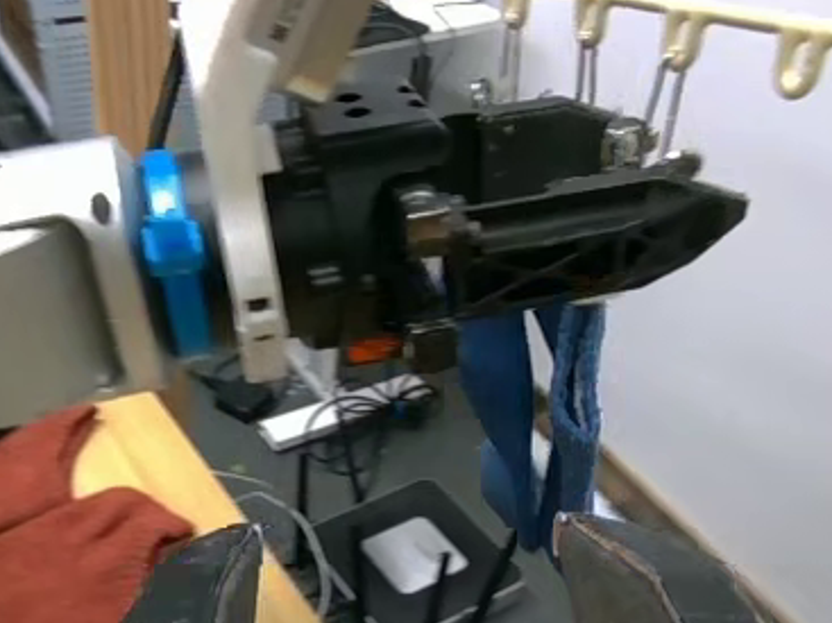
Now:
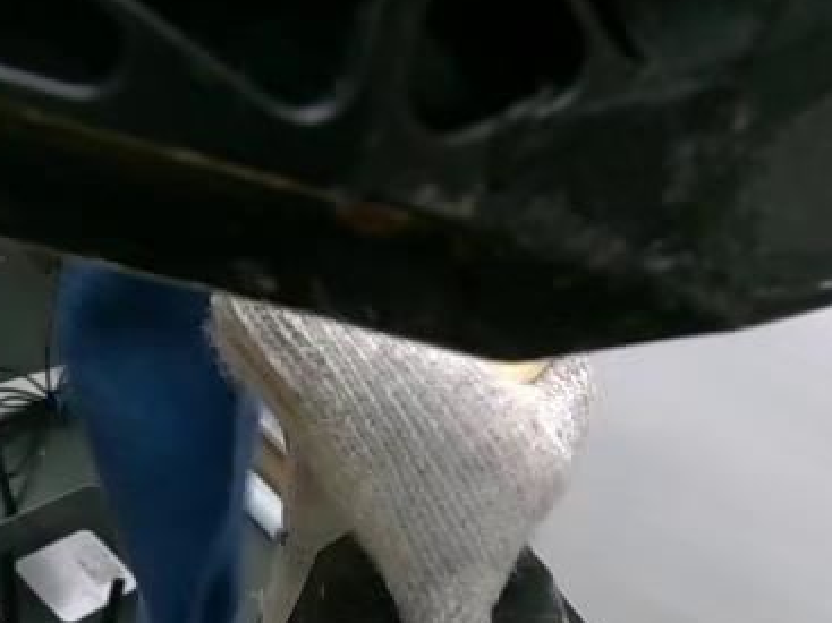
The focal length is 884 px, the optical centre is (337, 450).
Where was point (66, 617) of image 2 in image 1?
[404, 589]
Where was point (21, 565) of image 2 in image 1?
[367, 544]
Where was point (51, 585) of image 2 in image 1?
[391, 562]
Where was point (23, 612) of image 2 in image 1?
[369, 583]
